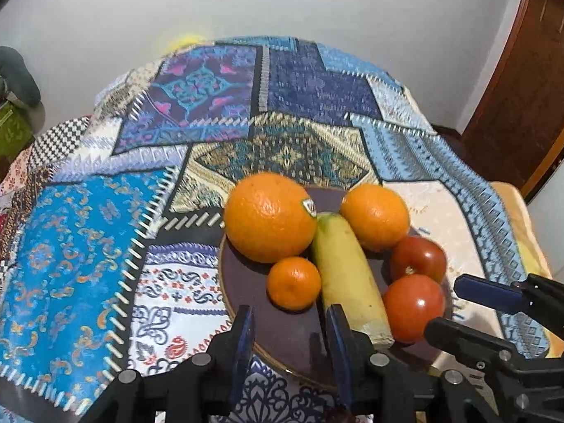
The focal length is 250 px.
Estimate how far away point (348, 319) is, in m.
0.138
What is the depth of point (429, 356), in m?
0.148
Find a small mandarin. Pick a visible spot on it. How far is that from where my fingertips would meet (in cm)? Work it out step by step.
Where the fingertips would meet: at (291, 313), depth ≈ 13.1 cm
Small mandarin: at (293, 283), depth ≈ 15.4 cm
Forward = object depth - fingertip depth = 15.4 - 13.1 = 2.3 cm
Right of the fingertips ≈ 0.1 cm
Down from the fingertips ≈ -1.3 cm
Total distance = √(forward² + right² + down²) = √(2.3² + 0.1² + (-1.3)²) = 2.6 cm
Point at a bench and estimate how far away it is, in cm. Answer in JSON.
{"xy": [85, 246], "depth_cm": 17.6}
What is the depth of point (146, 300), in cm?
15.8
